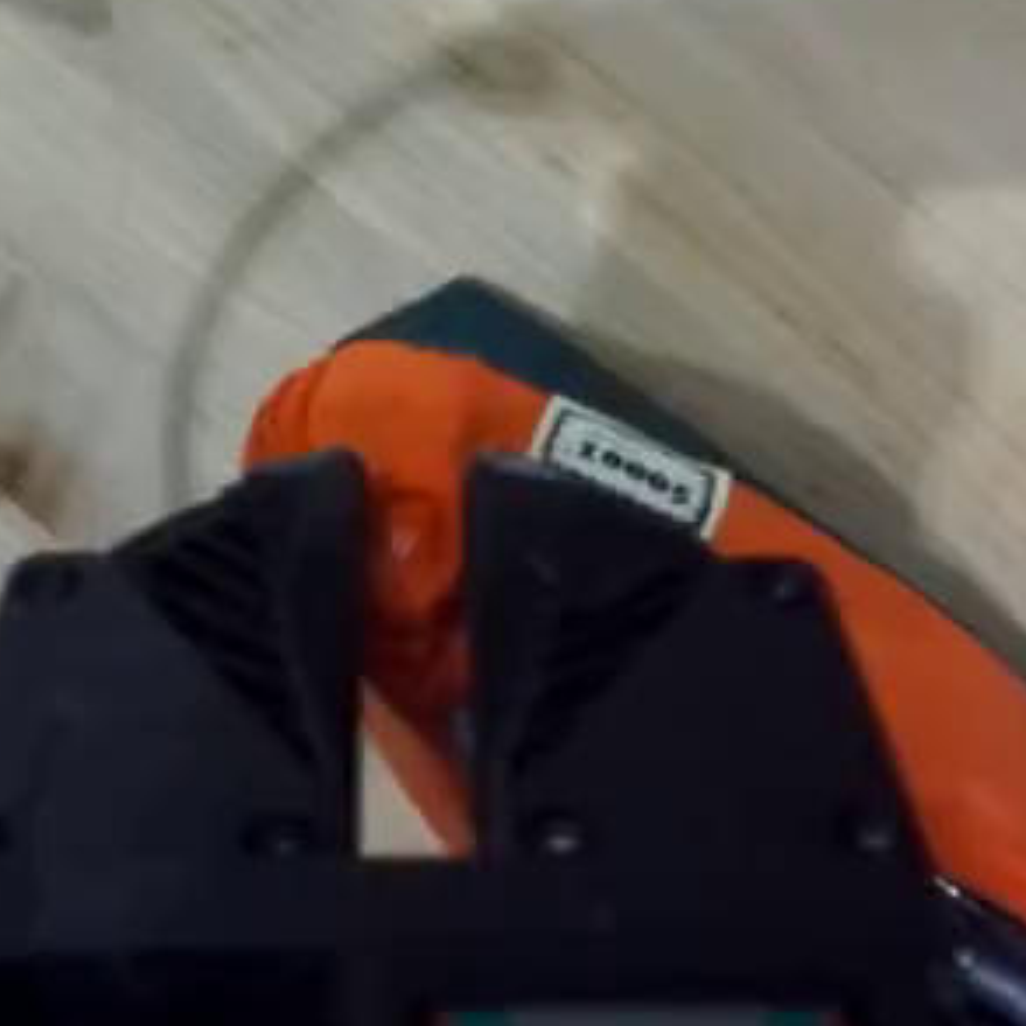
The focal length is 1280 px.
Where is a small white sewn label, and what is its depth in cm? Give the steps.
Position in the image: (590, 446)
Opposite edges: (540, 422), (723, 509)
Apparent size = √((723 - 540)² + (509 - 422)²) = 203 px
Real size ≈ 3.9 cm
Depth = focal length × real size / apparent size = 1280 × 3.9 / 203 = 24.6 cm
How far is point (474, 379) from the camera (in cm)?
25.5
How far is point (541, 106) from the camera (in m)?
0.273
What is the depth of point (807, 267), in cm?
27.1
